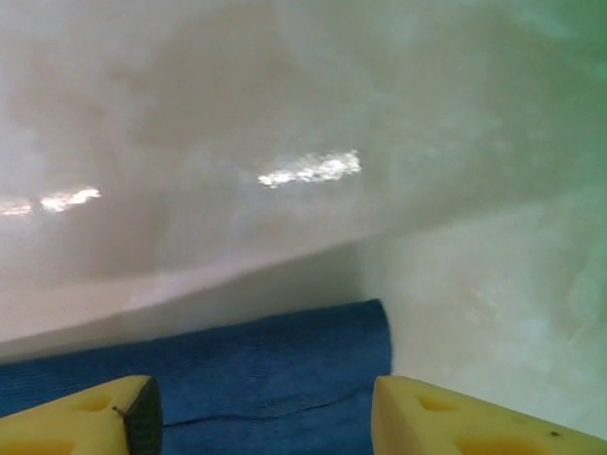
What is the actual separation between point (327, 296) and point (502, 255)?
0.042 metres

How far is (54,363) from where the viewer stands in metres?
0.111

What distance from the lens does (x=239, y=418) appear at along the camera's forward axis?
0.122 m

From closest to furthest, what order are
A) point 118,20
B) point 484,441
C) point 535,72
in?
point 484,441 < point 118,20 < point 535,72

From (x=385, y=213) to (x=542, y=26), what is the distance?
0.174 ft

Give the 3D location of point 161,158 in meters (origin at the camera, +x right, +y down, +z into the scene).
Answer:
(-0.029, -0.014, 0.108)

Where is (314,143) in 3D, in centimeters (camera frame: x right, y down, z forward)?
(0.2, -1.8, 11.4)

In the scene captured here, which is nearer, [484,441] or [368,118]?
[484,441]

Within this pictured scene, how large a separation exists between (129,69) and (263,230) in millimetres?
43

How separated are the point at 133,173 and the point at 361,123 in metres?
0.049

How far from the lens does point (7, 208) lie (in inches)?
4.09

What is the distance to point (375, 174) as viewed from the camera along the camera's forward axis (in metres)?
0.119

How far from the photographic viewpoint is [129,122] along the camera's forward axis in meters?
0.105

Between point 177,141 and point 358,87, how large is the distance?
0.039 metres

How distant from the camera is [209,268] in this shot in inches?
4.55

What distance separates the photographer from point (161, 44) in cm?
10.3

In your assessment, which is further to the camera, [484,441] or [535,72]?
[535,72]

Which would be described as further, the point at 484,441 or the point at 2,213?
the point at 2,213

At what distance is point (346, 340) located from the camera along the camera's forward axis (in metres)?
0.121

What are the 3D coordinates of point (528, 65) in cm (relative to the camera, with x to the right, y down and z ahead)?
(4.9, -3.6, 12.1)

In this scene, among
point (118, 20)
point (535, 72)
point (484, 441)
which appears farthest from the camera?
point (535, 72)

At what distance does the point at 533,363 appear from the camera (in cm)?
13.9

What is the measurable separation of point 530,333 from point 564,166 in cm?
4.1
